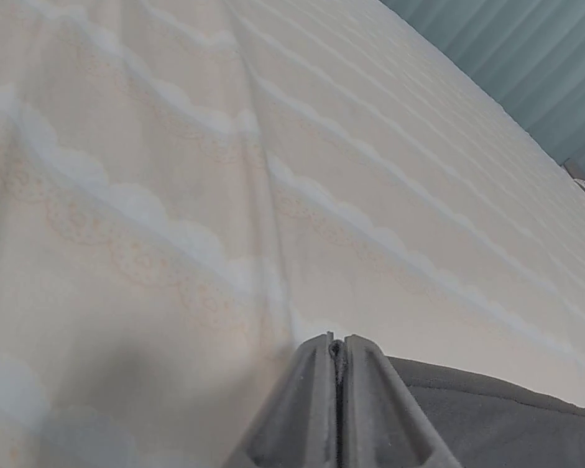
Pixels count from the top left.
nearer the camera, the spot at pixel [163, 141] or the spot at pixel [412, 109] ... spot at pixel [163, 141]
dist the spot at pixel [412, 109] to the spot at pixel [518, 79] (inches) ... 52.5
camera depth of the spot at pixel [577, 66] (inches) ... 40.0
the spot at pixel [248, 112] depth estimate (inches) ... 7.0
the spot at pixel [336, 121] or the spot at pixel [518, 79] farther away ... spot at pixel [518, 79]
